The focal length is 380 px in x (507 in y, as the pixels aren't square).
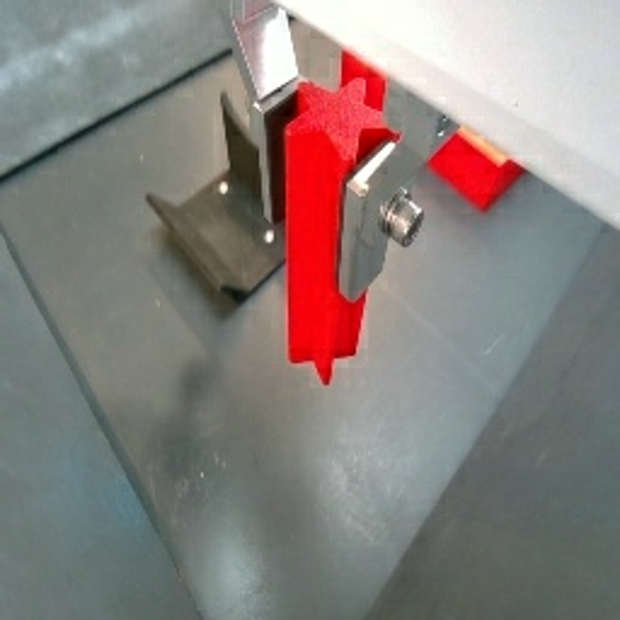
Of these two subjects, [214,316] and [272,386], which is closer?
[272,386]

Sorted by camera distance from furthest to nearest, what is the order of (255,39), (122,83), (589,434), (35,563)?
(122,83) > (589,434) > (35,563) > (255,39)

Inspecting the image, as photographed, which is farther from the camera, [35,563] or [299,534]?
[299,534]

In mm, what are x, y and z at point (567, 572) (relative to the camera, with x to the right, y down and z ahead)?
(134, 100, 189)

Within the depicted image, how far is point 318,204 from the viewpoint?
0.130 meters

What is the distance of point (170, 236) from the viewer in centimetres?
39.3

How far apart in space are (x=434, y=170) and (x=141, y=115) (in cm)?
37.2

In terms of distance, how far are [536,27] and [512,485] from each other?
0.797ft

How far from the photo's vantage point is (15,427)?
249 mm

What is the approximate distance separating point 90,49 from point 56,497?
0.422 metres

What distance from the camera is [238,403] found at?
0.311 metres

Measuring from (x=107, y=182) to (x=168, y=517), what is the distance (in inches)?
11.80

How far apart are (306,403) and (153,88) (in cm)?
39.5

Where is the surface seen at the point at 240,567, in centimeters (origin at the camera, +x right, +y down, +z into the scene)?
(-4.3, 13.3, 25.7)

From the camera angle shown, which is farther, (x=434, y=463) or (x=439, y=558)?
(x=434, y=463)

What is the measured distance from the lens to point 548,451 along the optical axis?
0.804 ft

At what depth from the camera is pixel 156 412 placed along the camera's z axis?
0.306 meters

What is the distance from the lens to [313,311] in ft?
0.539

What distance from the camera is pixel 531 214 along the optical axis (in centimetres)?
41.0

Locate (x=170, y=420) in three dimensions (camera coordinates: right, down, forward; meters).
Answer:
(-0.107, 0.067, 0.304)

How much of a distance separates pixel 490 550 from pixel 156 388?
0.849ft

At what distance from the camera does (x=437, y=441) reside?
29.7cm

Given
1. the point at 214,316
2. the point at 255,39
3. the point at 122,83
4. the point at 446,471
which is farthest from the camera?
the point at 122,83
